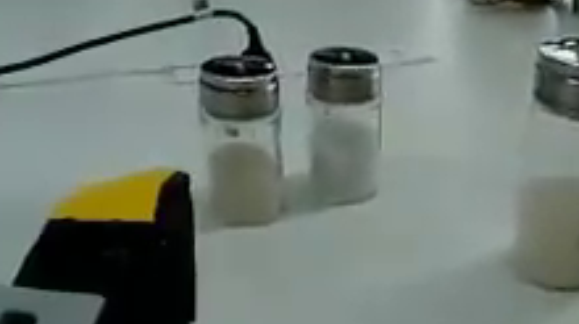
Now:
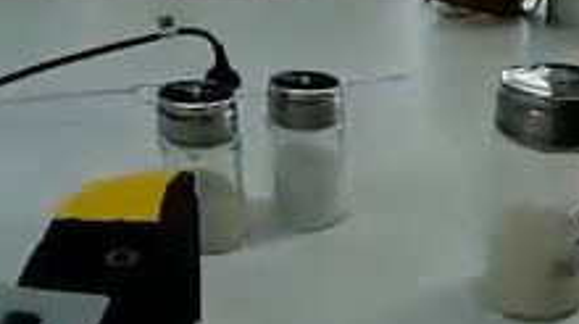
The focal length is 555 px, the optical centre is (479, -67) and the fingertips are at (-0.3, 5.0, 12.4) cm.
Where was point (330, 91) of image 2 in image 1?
[369, 66]
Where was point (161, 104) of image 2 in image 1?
[205, 78]
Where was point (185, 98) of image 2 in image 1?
[229, 72]
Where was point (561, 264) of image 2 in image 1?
out of view
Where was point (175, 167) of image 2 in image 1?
[216, 139]
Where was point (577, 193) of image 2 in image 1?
out of view
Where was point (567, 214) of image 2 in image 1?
out of view
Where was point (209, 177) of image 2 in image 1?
[247, 151]
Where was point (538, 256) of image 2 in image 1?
[570, 226]
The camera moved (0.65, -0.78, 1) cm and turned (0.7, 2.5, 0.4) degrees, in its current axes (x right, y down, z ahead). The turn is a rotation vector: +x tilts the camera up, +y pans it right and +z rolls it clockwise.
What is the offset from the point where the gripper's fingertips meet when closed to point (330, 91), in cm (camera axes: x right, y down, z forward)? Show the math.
Match in image 1: (369, 66)
Lens distortion: too large to triangulate
Estimated depth: about 28.9 cm
Right of the camera: about -8.2 cm
Down from the camera: about 8.7 cm
Offset = (right, down, depth) - fingertips = (-8.2, 8.7, 28.9) - (-0.3, 5.0, 12.4) = (-7.9, 3.7, 16.5) cm
Would the fingertips close on that exact spot? no
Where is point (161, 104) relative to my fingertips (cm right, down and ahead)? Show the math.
Match in image 1: (205, 78)
Lens distortion: too large to triangulate
Estimated depth: about 23.2 cm
Right of the camera: about -15.7 cm
Down from the camera: about 8.4 cm
Offset = (right, down, depth) - fingertips = (-15.7, 8.4, 23.2) - (-0.3, 5.0, 12.4) = (-15.4, 3.4, 10.8) cm
Would the fingertips close on that exact spot? no
